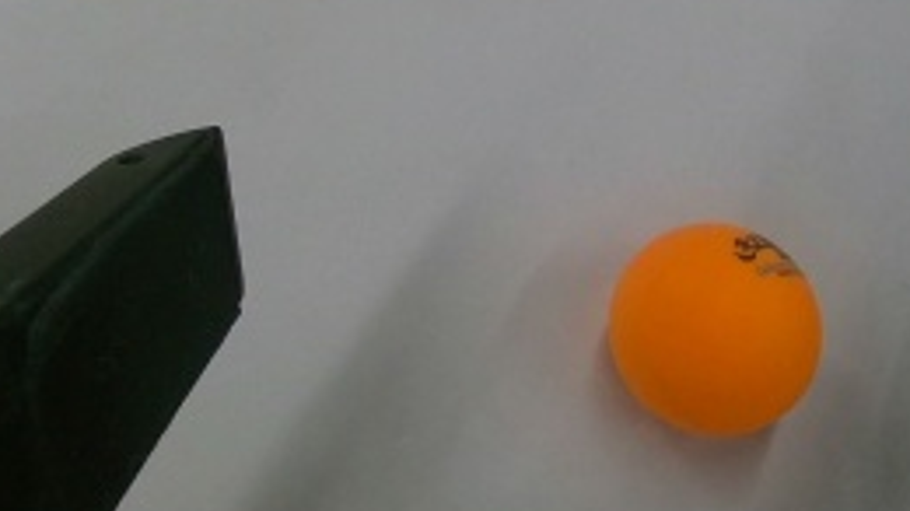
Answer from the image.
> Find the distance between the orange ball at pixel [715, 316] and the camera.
134 mm.
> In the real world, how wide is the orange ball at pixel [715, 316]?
38 mm.
